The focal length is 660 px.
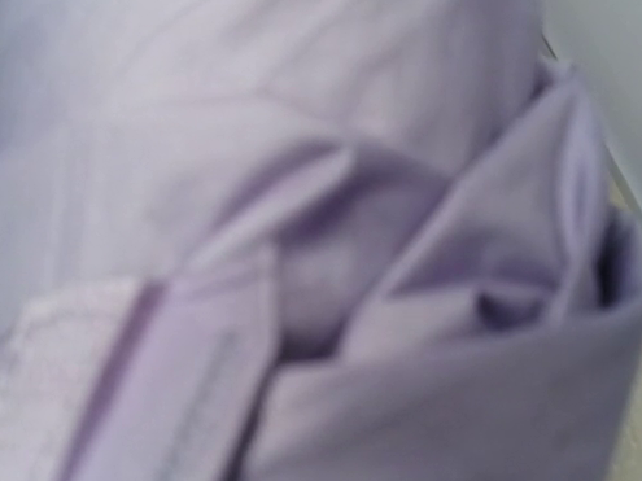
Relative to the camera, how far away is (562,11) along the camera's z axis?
69.0 centimetres

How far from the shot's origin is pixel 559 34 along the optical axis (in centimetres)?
69.9

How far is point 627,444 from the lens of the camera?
46.7 cm

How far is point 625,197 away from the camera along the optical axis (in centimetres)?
62.3

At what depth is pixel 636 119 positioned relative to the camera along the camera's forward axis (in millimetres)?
621

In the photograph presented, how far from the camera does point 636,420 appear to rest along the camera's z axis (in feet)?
1.578

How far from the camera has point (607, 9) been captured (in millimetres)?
634
